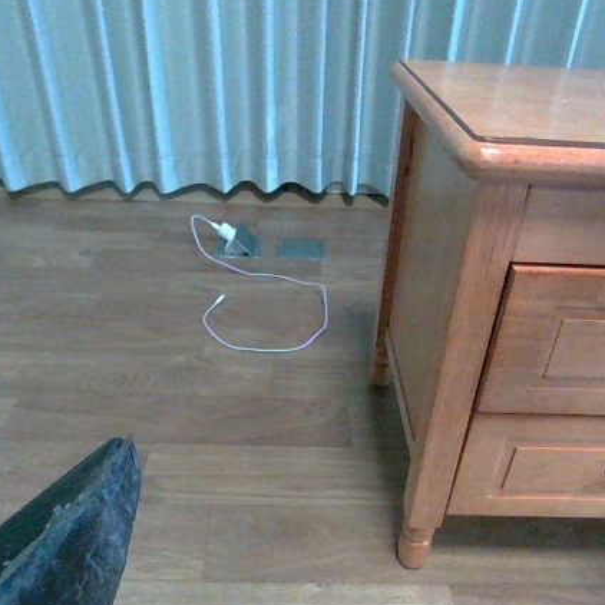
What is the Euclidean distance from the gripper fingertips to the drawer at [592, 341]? 0.445 m.
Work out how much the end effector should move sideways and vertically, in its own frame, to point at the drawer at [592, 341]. 0.233 m right, then 0.168 m down.
